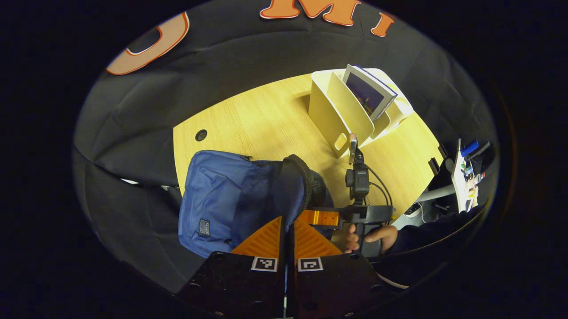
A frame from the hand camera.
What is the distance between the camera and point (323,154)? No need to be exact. 38 centimetres
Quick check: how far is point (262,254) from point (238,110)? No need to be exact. 47 centimetres
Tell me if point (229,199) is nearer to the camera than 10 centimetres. nope
